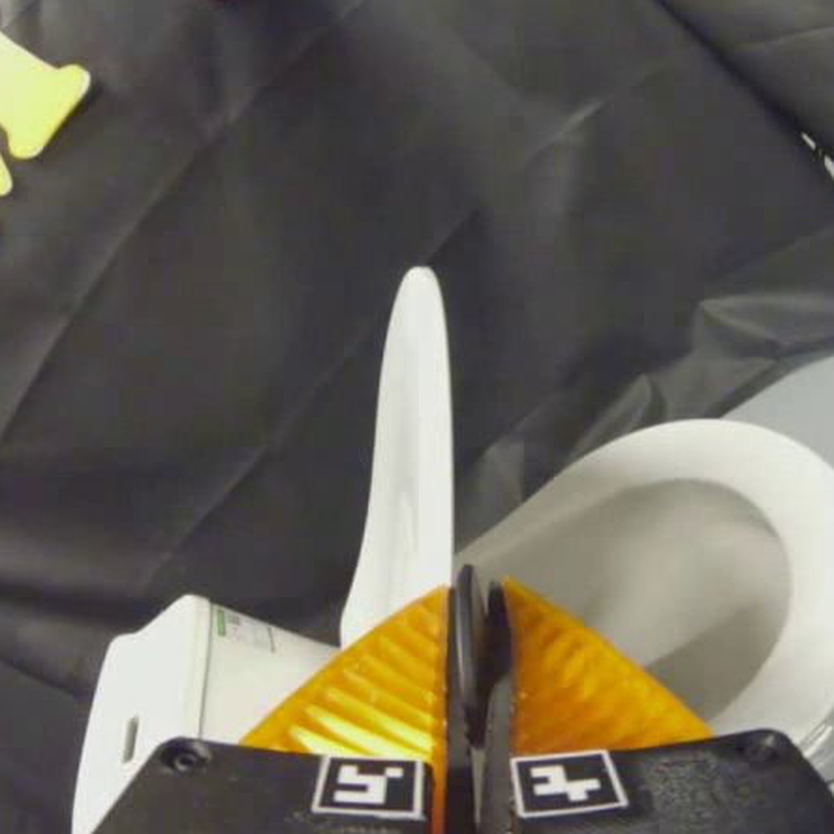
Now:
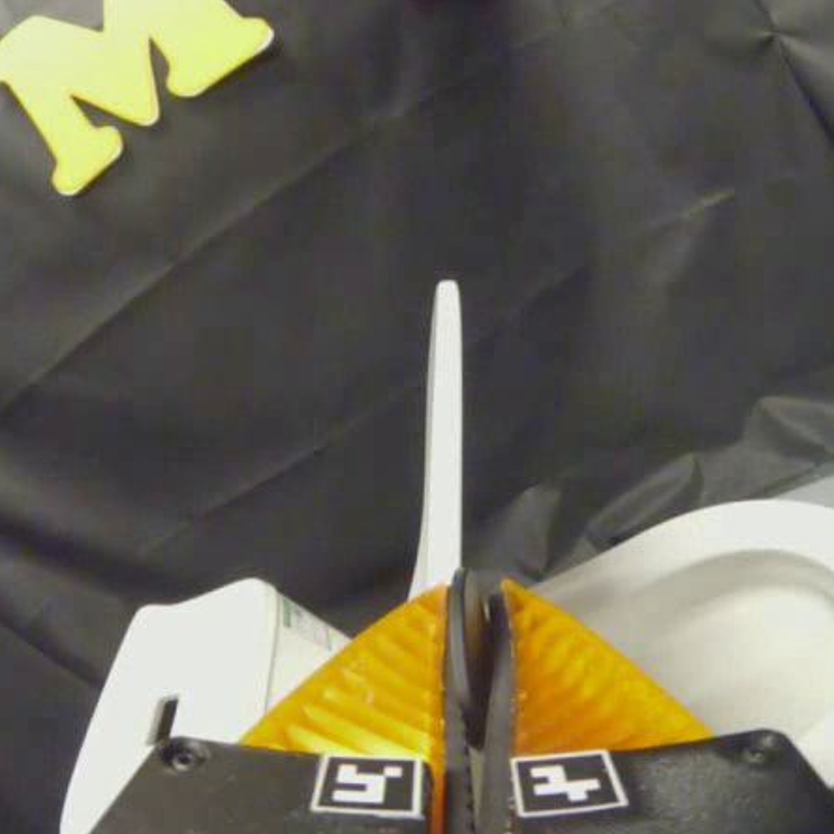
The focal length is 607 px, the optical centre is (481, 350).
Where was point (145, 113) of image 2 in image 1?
[0, 183]
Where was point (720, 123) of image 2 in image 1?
[563, 37]
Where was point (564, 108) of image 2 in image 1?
[394, 63]
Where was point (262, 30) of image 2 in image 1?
[79, 76]
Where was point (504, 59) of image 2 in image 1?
[330, 33]
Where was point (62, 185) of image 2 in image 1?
out of view
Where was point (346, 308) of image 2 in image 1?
[241, 313]
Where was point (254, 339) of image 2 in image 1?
[167, 363]
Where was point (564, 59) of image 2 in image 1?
[380, 16]
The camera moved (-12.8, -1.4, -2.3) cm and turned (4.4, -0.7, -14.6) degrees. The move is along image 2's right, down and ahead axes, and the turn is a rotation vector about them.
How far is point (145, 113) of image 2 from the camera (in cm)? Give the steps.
Match in image 1: (0, 183)
Lens distortion: too large to triangulate
Depth ≈ 69.3 cm
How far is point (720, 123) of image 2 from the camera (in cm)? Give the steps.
Match in image 1: (563, 37)
Lens distortion: too large to triangulate
Depth ≈ 88.1 cm
